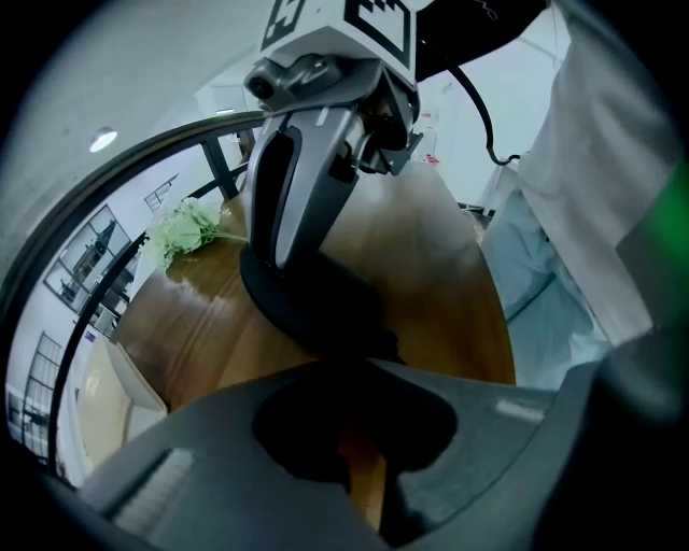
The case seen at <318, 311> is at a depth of 11 centimeters.
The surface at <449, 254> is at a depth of 18 centimeters.
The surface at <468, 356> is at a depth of 11 centimeters.
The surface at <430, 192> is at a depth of 31 centimeters.
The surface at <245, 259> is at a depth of 13 centimeters.
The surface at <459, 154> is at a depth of 140 centimeters.
